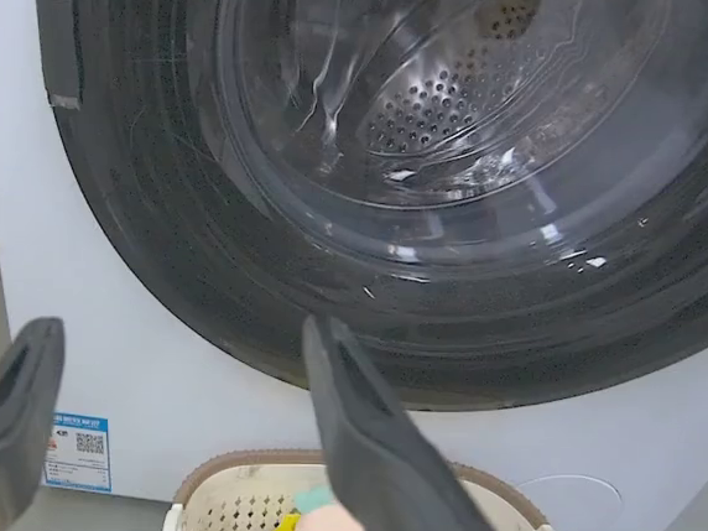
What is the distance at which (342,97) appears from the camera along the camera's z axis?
431mm

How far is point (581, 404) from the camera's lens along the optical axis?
535 mm

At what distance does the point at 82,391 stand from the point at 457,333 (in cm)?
31.5

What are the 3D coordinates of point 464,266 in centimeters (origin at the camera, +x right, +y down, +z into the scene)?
(7.7, 0.2, 47.2)

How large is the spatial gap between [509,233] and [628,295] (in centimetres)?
8.5

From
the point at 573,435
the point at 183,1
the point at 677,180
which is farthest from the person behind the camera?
the point at 573,435

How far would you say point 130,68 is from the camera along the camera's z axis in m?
0.339

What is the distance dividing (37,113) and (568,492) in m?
0.549

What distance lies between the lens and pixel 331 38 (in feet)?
1.343

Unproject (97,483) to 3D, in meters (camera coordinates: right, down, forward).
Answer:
(-0.253, 0.221, 0.560)

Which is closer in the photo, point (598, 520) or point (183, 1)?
point (183, 1)

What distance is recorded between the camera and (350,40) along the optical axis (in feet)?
1.357

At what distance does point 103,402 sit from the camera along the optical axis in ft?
1.651

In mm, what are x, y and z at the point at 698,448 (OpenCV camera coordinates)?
(283, 155, 575)

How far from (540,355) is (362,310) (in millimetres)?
127

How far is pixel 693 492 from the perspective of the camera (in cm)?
60.8

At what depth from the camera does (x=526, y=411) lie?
0.537 metres

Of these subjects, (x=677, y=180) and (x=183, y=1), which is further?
(x=677, y=180)

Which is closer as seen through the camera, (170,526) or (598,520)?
(170,526)

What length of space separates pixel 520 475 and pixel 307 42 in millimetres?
414

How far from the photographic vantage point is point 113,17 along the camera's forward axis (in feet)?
1.053

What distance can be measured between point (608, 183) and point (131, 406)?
1.327 feet

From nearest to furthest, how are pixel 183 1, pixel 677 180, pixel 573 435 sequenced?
pixel 183 1, pixel 677 180, pixel 573 435
